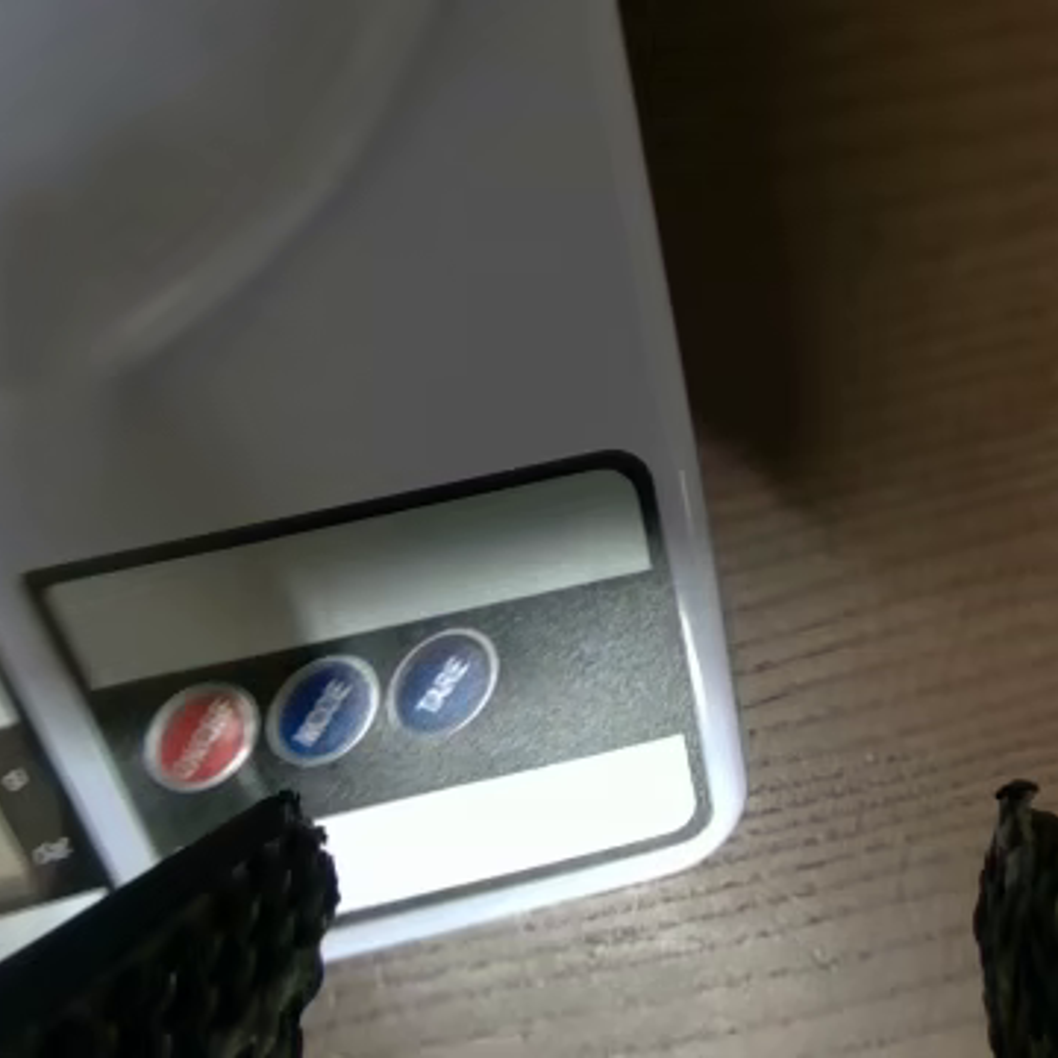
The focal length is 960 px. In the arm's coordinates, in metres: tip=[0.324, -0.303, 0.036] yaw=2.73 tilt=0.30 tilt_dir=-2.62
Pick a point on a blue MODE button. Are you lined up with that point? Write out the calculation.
Blue MODE button: at (442, 686)
Where the gripper would land: (619, 755)
Error right in the image ≈ -0.021 m
Error up in the image ≈ 0.010 m
Image right, in the arm's axes = (cos(yaw), sin(yaw)) = (cos(2.73), sin(2.73)) = (-0.916, 0.400)
Image up, in the arm's axes = (-sin(yaw), cos(yaw)) = (-0.400, -0.916)
Move = error right × image right + error up × image up = -0.021 × (-0.916, 0.400) + 0.010 × (-0.400, -0.916) = (0.015, -0.018) m
Target = tip + move = (0.324, -0.303) + (0.015, -0.018) = (0.339, -0.321) m
Length of the move = √(0.015² + (-0.018)²) = 0.023 m
Lined up (within 0.02 m)? 0.023 ≥ 0.02, so no
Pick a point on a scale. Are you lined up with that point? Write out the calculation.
Scale: at (216, 524)
Where the gripper would land: (619, 755)
Error right in the image ≈ -0.044 m
Error up in the image ≈ 0.032 m
Image right, in the arm's axes = (cos(yaw), sin(yaw)) = (cos(2.73), sin(2.73)) = (-0.916, 0.400)
Image up, in the arm's axes = (-sin(yaw), cos(yaw)) = (-0.400, -0.916)
Move = error right × image right + error up × image up = -0.044 × (-0.916, 0.400) + 0.032 × (-0.400, -0.916) = (0.028, -0.047) m
Target = tip + move = (0.324, -0.303) + (0.028, -0.047) = (0.352, -0.350) m
Length of the move = √(0.028² + (-0.047)²) = 0.055 m
Lined up (within 0.02 m)? 0.055 ≥ 0.02, so no
